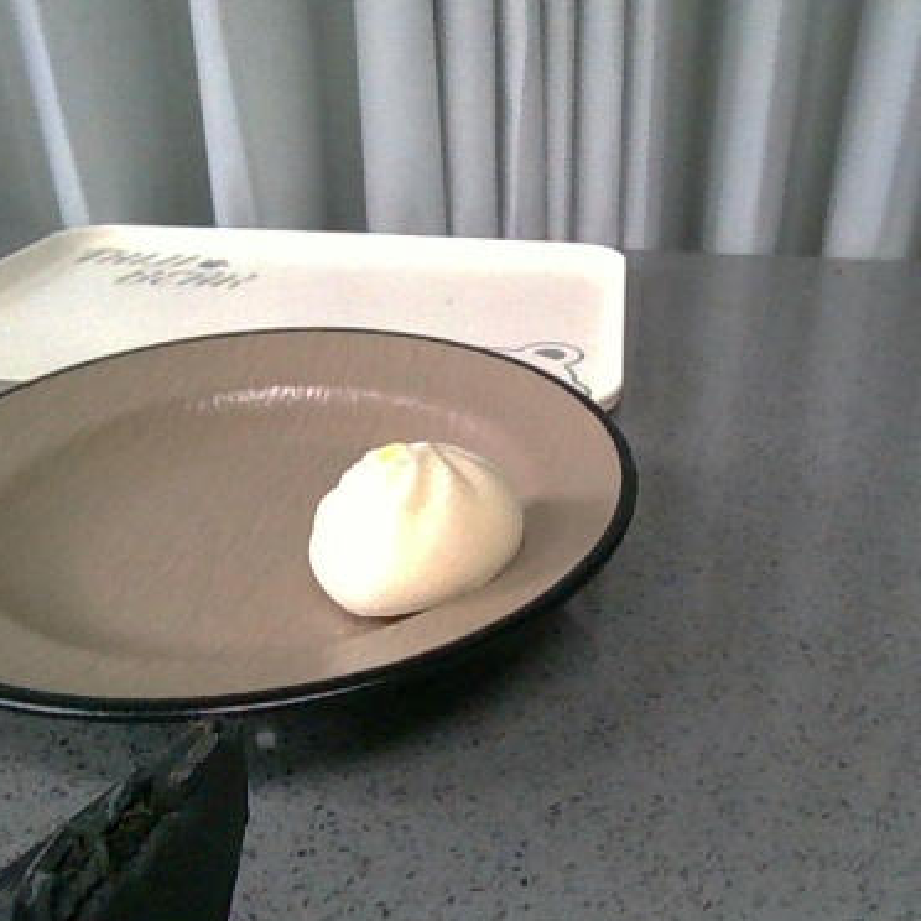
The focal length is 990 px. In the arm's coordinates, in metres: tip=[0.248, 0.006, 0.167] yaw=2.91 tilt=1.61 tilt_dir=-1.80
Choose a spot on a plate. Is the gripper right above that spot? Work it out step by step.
Plate: pixel (85, 550)
Going straight down, the gripper lands: below the image
Offset right in the image ≈ -0.151 m
Offset up in the image ≈ 0.184 m
Image right, in the arm's axes = (cos(yaw), sin(yaw)) = (cos(2.91), sin(2.91)) = (-0.973, 0.230)
Image up, in the arm's axes = (-sin(yaw), cos(yaw)) = (-0.230, -0.973)
Move = offset right × image right + offset up × image up = -0.151 × (-0.973, 0.230) + 0.184 × (-0.230, -0.973) = (0.105, -0.214) m
Target = tip + move = (0.248, 0.006) + (0.105, -0.214) = (0.353, -0.208) m
Distance to move = √(0.105² + (-0.214)²) = 0.238 m
Lined up (within 0.02 m)? 0.238 ≥ 0.02, so no
